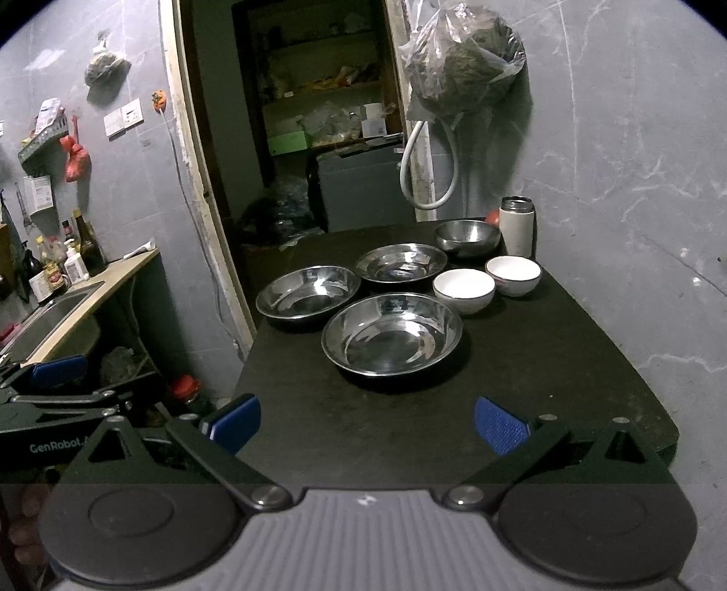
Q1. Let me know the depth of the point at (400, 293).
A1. 46.1 centimeters

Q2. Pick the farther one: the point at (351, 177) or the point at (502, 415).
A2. the point at (351, 177)

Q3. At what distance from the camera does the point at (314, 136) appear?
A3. 203.4 centimeters

